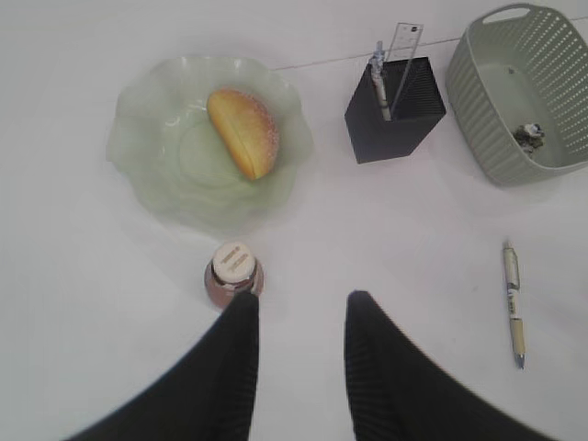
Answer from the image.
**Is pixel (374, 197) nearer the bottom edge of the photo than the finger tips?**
no

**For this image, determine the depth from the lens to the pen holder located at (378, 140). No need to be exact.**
about 503 millimetres

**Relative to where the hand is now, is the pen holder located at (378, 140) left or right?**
right

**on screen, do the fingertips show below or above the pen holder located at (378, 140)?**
below

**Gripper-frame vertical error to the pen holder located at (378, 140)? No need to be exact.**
40 millimetres down

